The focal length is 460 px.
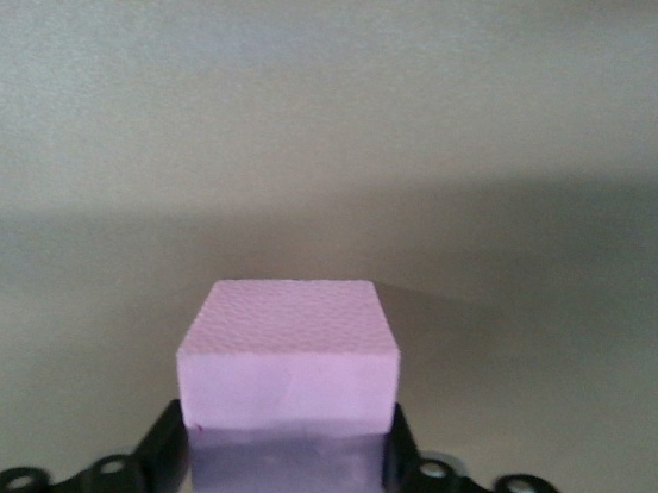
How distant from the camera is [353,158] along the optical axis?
16.6cm

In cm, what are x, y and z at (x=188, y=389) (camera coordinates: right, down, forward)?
(-3.7, 3.8, 11.9)

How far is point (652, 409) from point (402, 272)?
0.421ft

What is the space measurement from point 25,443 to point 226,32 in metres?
0.185

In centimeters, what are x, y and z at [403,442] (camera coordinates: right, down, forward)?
(2.1, 5.5, 12.8)

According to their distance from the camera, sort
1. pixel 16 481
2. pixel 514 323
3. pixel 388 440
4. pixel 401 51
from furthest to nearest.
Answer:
pixel 514 323, pixel 401 51, pixel 388 440, pixel 16 481

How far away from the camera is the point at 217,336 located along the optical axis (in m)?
0.127

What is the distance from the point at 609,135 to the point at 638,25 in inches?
1.40

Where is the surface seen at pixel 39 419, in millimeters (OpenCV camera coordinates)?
(-121, 72, 185)

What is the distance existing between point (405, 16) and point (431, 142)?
4.2 cm

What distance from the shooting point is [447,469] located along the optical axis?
0.367 ft

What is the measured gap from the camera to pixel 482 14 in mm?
156

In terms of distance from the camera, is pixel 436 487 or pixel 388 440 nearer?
pixel 436 487

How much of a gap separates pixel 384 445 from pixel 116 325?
4.47 inches

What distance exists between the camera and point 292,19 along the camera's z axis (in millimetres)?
154

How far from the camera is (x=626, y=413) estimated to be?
0.199m

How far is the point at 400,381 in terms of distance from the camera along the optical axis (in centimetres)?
18.8

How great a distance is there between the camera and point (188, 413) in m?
0.122

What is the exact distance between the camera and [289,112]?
16.1cm

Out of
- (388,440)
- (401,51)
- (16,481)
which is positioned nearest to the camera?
(16,481)

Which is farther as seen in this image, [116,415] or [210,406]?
[116,415]

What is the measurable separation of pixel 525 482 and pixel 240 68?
0.479 ft

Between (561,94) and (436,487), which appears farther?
(561,94)
